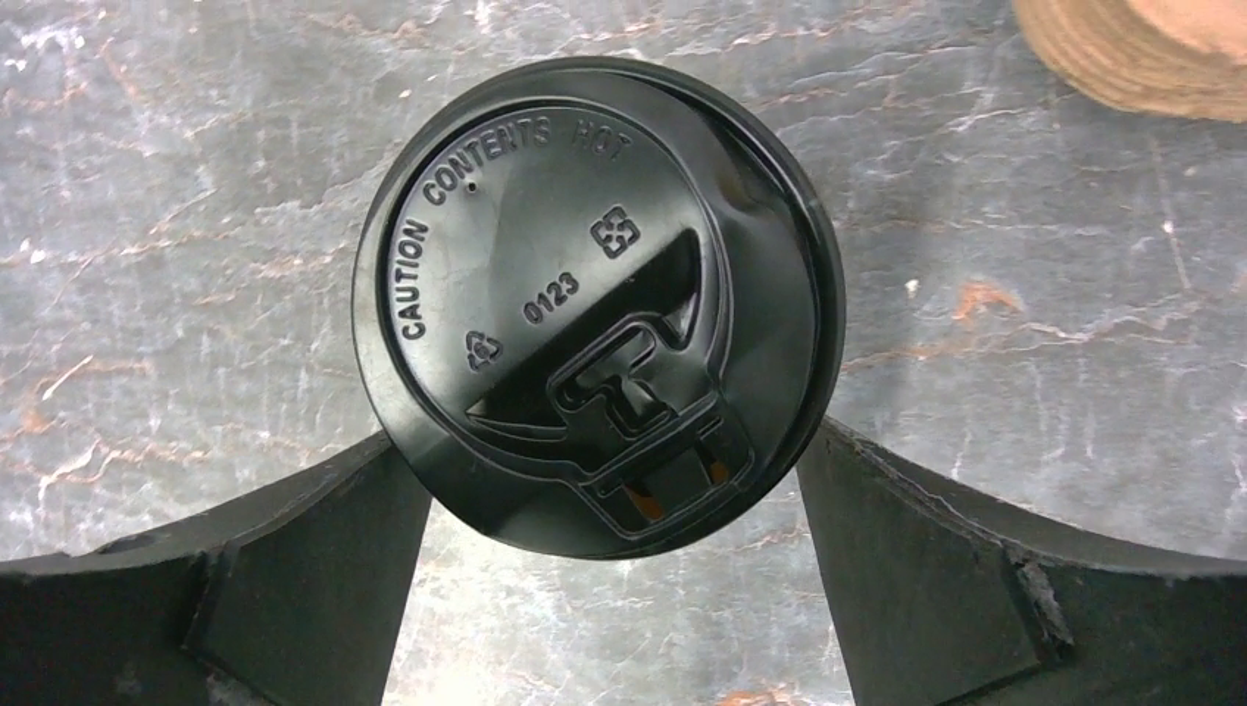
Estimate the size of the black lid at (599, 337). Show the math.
Real size ≈ 8.4 cm
Opposite edges: (599, 58), (599, 558)
Apparent size = 558 - 58 = 500 px
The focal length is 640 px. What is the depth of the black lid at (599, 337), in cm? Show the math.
Depth = focal length × real size / apparent size = 640 × 8.4 / 500 = 10.8 cm
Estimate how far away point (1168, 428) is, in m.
0.193
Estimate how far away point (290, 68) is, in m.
0.239
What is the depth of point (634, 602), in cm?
23.3
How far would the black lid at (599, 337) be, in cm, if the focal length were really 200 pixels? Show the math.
Depth = focal length × real size / apparent size = 200 × 8.4 / 500 = 3.4 cm
